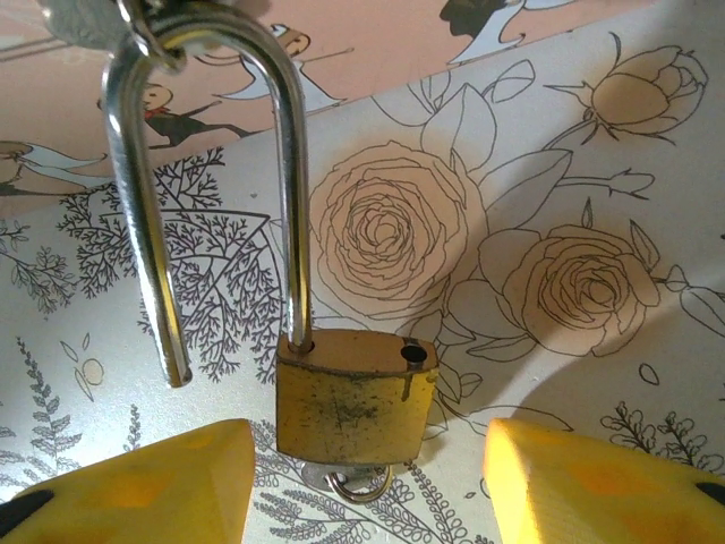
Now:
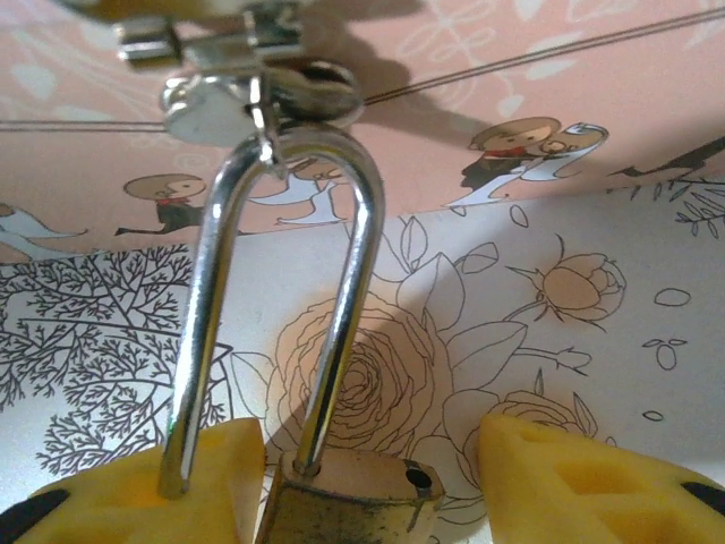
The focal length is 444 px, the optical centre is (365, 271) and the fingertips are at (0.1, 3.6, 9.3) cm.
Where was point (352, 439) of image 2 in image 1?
[389, 289]
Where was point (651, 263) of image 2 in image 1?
out of view
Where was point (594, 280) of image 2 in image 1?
[661, 82]
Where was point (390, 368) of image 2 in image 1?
[420, 217]
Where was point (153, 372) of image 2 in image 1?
[208, 247]
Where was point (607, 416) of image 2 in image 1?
[673, 242]
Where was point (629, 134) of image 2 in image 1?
out of view
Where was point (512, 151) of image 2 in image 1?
out of view
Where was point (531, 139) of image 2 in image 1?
out of view
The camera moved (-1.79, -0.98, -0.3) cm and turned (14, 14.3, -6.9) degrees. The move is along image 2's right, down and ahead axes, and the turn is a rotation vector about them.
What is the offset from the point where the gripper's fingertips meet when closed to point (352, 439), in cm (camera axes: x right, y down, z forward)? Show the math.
Same point in image 1: (389, 289)
Lens distortion: small
Without the rotation = (389, 289) rotated by (-14, -14.3, 6.9) degrees = (266, 399)
Parallax in x = 266 - 352 = -86 px
Pixels from centre = 266 - 365 = -99 px
Depth = (focal length * move right - pixels from centre * move ahead) / parallax = (444 * (-1.79) - (-99) * (-0.3)) / (-86) = (-794.76 - 29.7) / (-86) = -824.46 / (-86) = 9.6 cm
Right of the camera = (x - centre x) * depth / focal length = (352 - 365) * 9.6 / 444 = -0.3 cm
Down from the camera = (y - centre y) * depth / focal length = (439 - 271) * 9.6 / 444 = 3.6 cm
From the fingertips = (right, down, depth) - fingertips = (-0.3, 3.6, 9.6) - (0.1, 3.6, 9.3) = (-0.4, 0.0, 0.3) cm
If I closed now, would that point be between the fingertips? yes
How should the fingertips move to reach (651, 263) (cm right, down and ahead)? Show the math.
Same point in image 1: out of view, so can't triangulate
Depth by eye ~ 10.4 cm
Right of the camera = (x - centre x) * depth / focal length = (651 - 365) * 10.4 / 444 = 6.7 cm
Down from the camera = (y - centre y) * depth / focal length = (263 - 271) * 10.4 / 444 = -0.2 cm
From the fingertips = (right, down, depth) - fingertips = (6.7, -0.2, 10.4) - (0.1, 3.6, 9.3) = (6.6, -3.8, 1.1) cm
If I closed now, would that point be between the fingertips? no
